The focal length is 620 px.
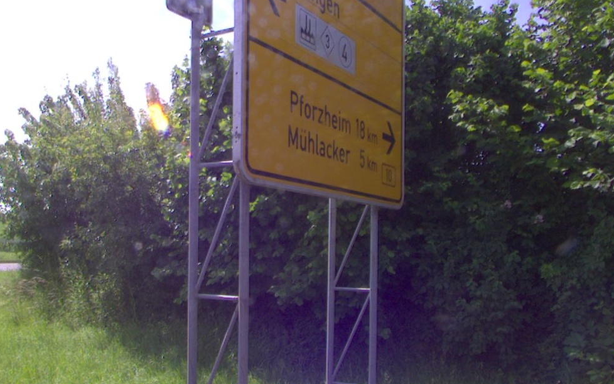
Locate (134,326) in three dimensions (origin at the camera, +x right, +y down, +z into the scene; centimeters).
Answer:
(-284, 212, 977)

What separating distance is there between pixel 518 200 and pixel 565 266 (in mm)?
974

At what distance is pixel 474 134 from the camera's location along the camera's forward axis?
8716mm

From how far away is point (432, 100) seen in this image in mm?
7990

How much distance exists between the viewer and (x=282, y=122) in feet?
13.2

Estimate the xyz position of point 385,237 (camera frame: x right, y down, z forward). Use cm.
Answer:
(94, 54, 769)

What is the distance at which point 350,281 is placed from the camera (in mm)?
7706

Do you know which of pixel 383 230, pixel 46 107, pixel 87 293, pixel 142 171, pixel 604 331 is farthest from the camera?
pixel 46 107

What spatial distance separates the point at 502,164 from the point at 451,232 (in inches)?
41.0

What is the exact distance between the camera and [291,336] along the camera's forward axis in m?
8.95

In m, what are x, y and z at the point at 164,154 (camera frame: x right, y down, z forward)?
(-2.32, -0.58, 9.87)

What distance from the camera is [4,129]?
14075 millimetres

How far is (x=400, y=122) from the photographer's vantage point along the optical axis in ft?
19.3

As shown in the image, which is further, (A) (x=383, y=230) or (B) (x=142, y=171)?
(B) (x=142, y=171)

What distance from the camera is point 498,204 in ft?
25.3

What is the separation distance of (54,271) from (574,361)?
37.0 ft

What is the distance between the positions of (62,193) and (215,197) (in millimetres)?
7295

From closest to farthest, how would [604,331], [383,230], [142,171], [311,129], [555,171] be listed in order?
[311,129] → [604,331] → [555,171] → [383,230] → [142,171]

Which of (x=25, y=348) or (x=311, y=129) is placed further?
(x=25, y=348)

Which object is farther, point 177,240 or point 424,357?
point 177,240

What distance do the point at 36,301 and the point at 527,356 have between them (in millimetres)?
9197

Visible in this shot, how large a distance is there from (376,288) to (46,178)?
967 cm

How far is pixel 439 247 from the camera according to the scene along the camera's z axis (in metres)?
7.54
